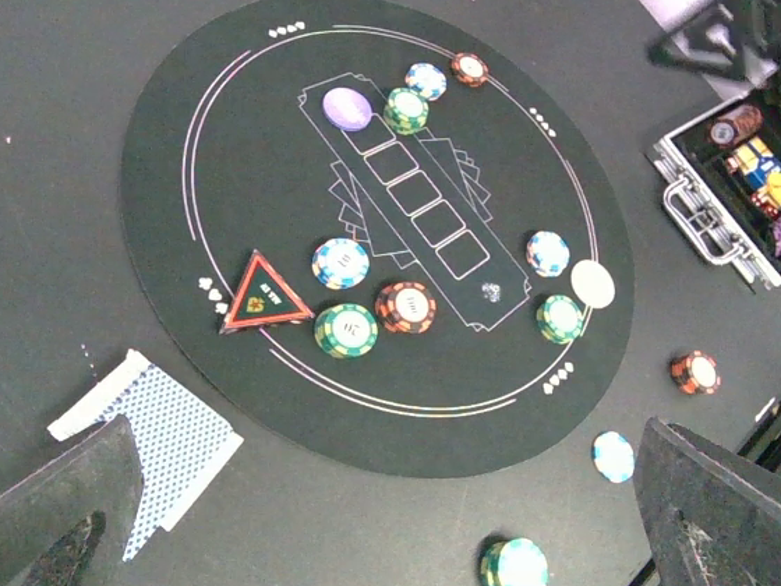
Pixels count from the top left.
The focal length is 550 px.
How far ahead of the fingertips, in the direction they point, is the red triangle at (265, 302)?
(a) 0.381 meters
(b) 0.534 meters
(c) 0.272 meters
c
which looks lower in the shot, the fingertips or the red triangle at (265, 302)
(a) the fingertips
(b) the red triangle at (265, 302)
a
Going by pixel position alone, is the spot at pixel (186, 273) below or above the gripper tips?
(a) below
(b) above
b
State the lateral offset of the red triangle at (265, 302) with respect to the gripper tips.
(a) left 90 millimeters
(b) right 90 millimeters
a
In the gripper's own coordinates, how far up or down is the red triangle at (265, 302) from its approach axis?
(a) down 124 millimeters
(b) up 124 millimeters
a
